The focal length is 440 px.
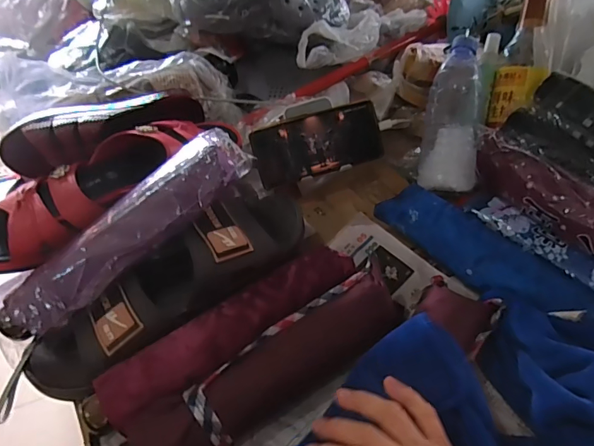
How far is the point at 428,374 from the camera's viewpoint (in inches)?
13.20

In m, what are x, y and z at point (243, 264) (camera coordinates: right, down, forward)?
(-0.052, 0.040, 0.423)

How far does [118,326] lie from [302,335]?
0.17 m

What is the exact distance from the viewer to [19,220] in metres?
0.42

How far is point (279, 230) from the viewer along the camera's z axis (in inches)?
18.60

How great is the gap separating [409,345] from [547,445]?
119 mm

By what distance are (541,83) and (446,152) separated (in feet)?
0.44

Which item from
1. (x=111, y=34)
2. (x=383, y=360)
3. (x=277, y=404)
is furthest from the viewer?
(x=111, y=34)

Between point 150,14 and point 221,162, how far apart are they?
1.489 ft

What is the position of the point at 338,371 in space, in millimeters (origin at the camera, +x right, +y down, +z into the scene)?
(38, 135, 393)

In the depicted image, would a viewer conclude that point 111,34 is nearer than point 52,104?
No

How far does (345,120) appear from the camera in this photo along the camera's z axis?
537 millimetres

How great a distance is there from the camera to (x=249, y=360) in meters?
0.38

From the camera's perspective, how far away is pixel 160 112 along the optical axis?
20.23 inches

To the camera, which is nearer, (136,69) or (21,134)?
(21,134)

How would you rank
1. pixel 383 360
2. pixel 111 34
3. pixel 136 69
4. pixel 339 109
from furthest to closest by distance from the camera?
pixel 111 34 > pixel 136 69 > pixel 339 109 > pixel 383 360

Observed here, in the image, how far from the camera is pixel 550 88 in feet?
1.58

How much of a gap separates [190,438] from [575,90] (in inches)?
20.09

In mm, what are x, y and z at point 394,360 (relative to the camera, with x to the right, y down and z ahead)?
(77, 109, 343)

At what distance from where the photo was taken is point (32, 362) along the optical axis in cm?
42.6

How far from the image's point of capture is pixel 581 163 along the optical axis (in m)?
0.45

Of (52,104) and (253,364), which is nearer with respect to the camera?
(253,364)

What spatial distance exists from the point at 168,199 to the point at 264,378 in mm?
183
